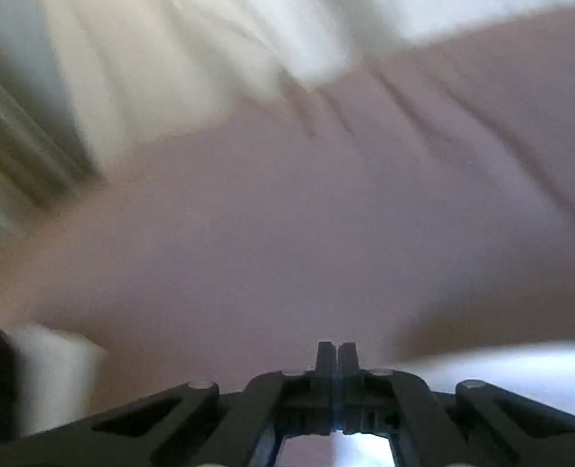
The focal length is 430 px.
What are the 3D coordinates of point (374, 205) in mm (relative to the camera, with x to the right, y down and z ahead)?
(48, -16, 238)

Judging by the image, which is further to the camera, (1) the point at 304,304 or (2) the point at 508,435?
(1) the point at 304,304

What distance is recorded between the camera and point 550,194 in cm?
18.7

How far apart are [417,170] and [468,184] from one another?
0.035 metres

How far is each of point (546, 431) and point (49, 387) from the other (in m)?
0.282

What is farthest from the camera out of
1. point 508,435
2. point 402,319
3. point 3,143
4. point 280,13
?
point 3,143

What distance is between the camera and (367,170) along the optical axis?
0.261 m

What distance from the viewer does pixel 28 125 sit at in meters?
0.842

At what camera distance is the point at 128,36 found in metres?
0.601

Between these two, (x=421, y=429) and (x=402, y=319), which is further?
(x=402, y=319)

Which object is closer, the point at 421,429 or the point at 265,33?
the point at 421,429

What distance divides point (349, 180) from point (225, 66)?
0.425 meters

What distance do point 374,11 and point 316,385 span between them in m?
0.547

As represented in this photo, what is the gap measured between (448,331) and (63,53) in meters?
0.780

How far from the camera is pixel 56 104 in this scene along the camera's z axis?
804mm

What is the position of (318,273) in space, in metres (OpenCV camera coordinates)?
(0.017, 0.021, 0.227)

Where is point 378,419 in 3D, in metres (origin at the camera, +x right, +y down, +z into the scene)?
(0.022, 0.046, 0.098)

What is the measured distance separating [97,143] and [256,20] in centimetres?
40.7

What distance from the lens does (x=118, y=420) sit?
0.254 ft

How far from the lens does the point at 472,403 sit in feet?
0.262

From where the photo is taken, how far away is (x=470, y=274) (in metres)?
0.182

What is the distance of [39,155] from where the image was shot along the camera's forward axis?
2.766 ft

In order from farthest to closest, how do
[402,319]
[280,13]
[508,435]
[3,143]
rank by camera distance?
[3,143] → [280,13] → [402,319] → [508,435]
